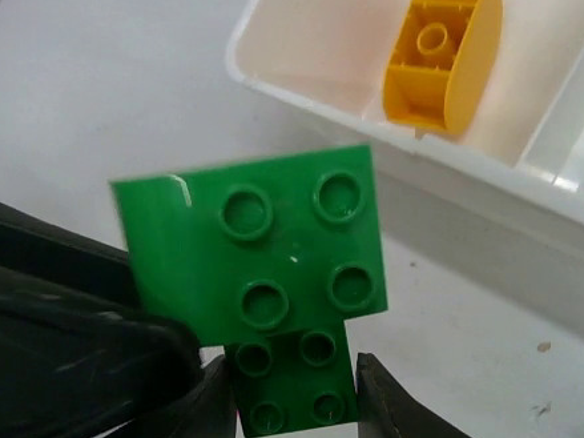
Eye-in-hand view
Suppose someone mistakenly exchanged the positions of the green lego at pixel (250, 250) and the yellow lego at pixel (444, 51). Would the green lego at pixel (250, 250) end up on the right or left of the yellow lego at pixel (444, 51) from this camera's view?
(a) left
(b) right
(b)
If a vertical crop line were drawn between the yellow lego at pixel (444, 51) and the green lego at pixel (250, 250), which side, right or left, should you keep to retain the green lego at pixel (250, 250)?
(a) left
(b) right
(a)
If you ran a tape measure from the lens to each object, which of the green lego at pixel (250, 250) or the yellow lego at pixel (444, 51) would give the larger reading?
(a) the green lego
(b) the yellow lego
(b)
